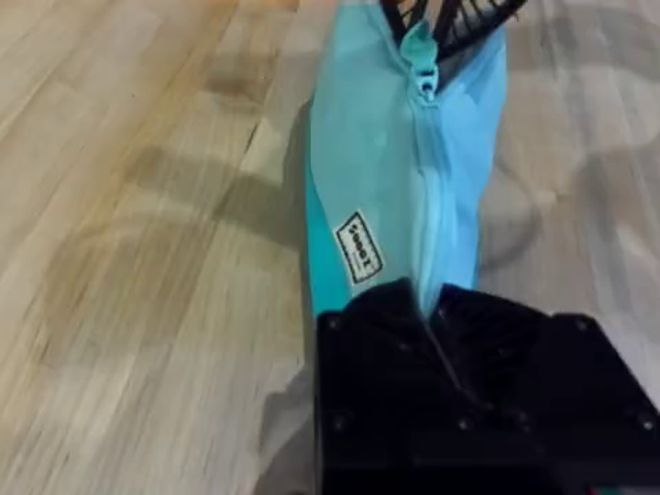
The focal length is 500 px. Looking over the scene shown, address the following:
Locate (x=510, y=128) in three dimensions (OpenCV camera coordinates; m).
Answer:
(0.135, -0.089, 0.384)

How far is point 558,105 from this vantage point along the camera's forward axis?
0.414 metres

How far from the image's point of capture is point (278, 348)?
0.247 metres

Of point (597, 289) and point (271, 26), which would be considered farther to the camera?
point (271, 26)

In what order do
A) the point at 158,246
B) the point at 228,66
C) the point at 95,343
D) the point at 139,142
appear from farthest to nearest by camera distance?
1. the point at 228,66
2. the point at 139,142
3. the point at 158,246
4. the point at 95,343

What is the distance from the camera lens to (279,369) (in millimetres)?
242

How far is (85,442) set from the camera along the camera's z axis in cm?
20.6

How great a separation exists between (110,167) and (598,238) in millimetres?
310

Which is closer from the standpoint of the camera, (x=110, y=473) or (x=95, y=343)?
(x=110, y=473)

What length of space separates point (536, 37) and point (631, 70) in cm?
8.9

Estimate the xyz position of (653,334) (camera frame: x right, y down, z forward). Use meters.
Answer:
(0.188, 0.051, 0.301)

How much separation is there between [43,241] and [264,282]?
0.384 ft

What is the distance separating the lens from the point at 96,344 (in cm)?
23.0

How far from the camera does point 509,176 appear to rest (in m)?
0.353

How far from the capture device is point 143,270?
0.839ft

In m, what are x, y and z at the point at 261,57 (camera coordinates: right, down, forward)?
(-0.051, -0.142, 0.373)

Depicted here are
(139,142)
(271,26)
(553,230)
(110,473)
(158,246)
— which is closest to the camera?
(110,473)

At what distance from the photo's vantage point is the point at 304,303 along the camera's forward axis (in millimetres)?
265

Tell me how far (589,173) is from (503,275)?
5.07 inches

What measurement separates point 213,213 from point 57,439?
0.137 m

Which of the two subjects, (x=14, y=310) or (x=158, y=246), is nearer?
(x=14, y=310)

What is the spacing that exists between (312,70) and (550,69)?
0.697ft

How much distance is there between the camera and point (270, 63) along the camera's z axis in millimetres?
371
